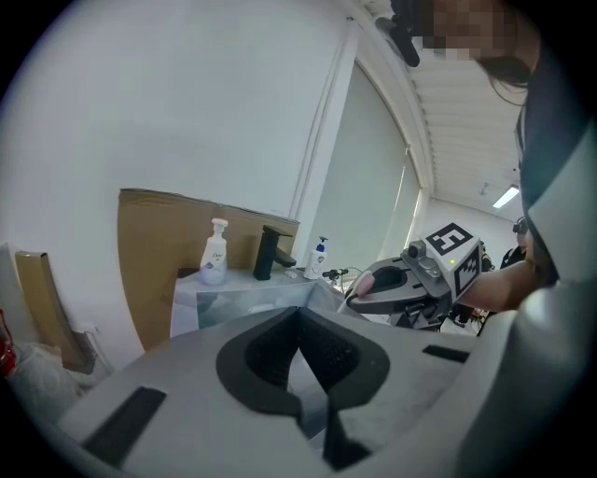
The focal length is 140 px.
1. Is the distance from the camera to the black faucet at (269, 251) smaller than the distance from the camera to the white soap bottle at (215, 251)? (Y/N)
N
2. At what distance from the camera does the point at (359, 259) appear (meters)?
about 1.617 meters
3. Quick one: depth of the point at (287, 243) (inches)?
about 22.5 inches
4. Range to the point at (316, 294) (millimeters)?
about 519 millimeters
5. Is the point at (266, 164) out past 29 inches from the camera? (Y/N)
N
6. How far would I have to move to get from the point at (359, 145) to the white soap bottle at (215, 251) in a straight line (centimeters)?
about 131.9 centimeters
